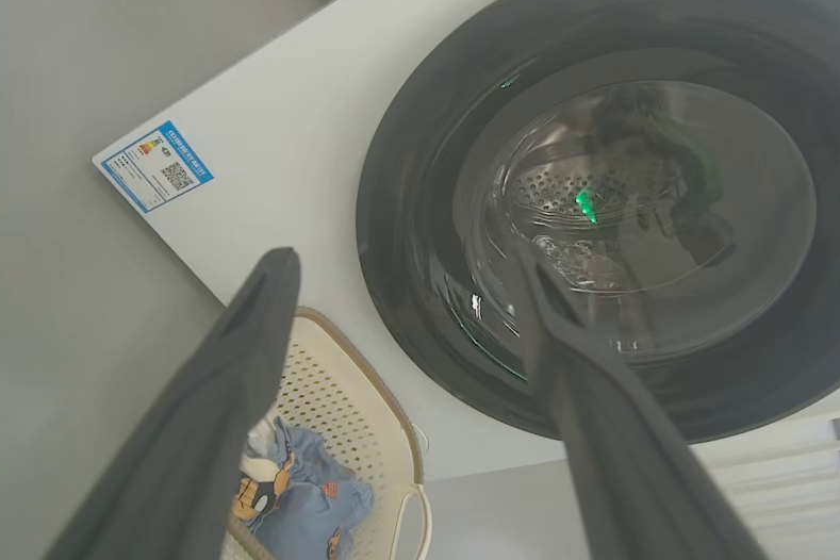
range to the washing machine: 16 in
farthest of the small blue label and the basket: The basket
